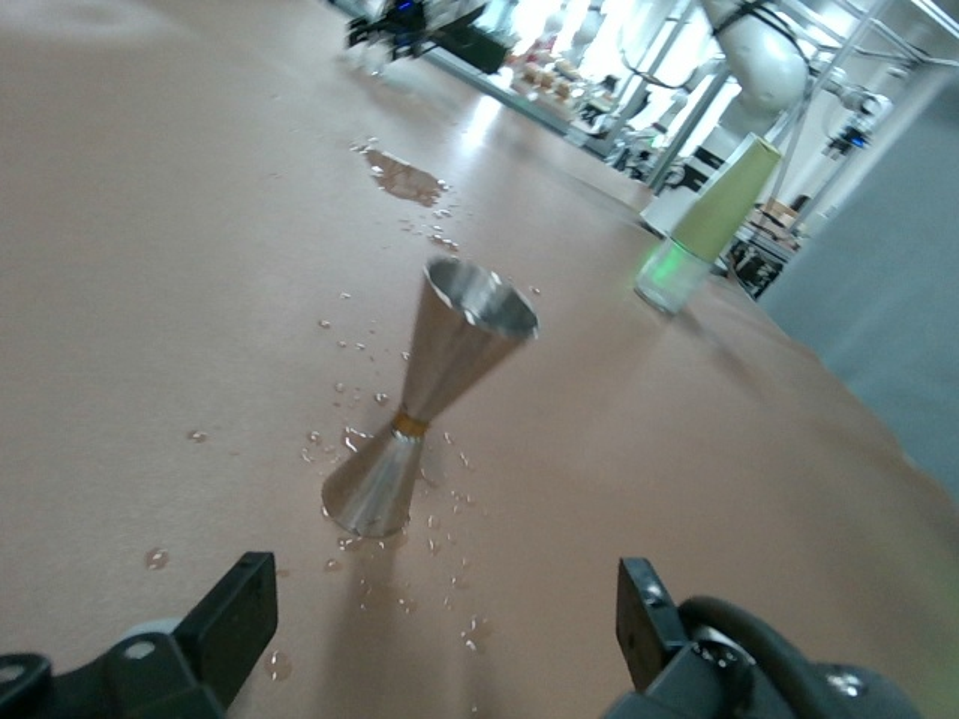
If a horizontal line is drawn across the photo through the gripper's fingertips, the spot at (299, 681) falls below it.
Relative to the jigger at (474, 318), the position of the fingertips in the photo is lower.
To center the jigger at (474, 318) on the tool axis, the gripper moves 0.7cm right and 7.5cm up.
